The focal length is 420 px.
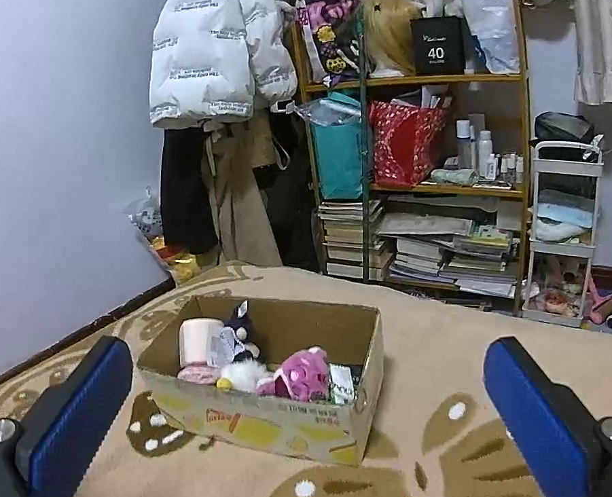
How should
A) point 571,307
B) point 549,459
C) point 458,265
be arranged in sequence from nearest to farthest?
point 549,459, point 571,307, point 458,265

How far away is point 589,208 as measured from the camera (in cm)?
102.7

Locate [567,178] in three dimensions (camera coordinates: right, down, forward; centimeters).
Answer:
(82.3, -20.8, 112.0)

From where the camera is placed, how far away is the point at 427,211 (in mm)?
1308

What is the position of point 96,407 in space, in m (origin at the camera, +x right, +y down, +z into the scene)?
(-0.050, 0.039, 0.086)

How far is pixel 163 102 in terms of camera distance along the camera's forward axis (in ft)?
3.441

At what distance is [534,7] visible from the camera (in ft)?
3.151

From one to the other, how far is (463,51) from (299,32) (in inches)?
20.06

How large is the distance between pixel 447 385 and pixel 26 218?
131.1cm

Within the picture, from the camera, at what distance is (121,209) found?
1437 millimetres

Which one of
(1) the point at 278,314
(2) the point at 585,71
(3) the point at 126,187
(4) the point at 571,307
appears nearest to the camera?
(1) the point at 278,314

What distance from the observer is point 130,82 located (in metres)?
1.373

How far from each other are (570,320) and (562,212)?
33.4cm

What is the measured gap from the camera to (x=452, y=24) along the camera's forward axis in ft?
3.262

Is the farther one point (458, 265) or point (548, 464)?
point (458, 265)

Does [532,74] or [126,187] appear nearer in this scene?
[532,74]

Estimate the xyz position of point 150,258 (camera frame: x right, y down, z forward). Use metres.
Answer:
(-0.611, 0.044, 1.572)

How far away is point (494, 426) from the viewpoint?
410mm

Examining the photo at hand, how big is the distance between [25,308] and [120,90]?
0.849m

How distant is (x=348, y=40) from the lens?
116.6 centimetres

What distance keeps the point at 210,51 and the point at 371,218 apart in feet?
2.297

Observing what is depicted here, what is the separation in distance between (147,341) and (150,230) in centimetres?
83.2

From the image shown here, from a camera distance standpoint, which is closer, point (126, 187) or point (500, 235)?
point (500, 235)
